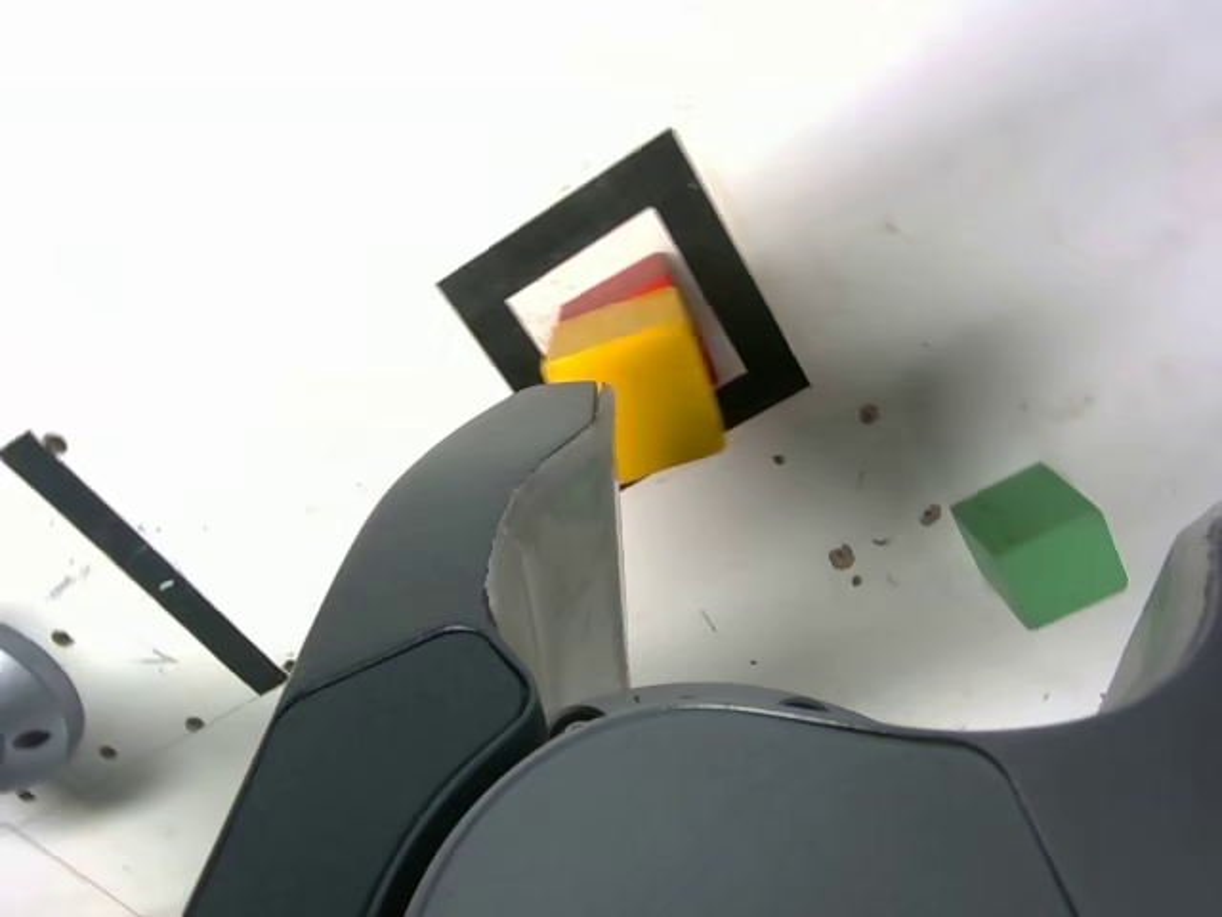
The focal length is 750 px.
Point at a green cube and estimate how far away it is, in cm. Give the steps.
Location: (1037, 543)
Opposite edges: (1008, 477), (1075, 612)
Span in pixels = √((1075 - 1008)² + (612 - 477)²) = 151 px
Physical span ≈ 5.6 cm
Distance from the camera = focal length · physical span / span in pixels = 750 · 5.6 / 151 = 27.8 cm
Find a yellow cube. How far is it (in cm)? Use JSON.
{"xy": [646, 386], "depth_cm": 19.8}
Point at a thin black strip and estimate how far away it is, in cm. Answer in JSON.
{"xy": [140, 558], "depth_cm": 31.7}
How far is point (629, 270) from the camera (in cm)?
26.4
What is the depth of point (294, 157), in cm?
24.9
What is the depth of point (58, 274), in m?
0.27
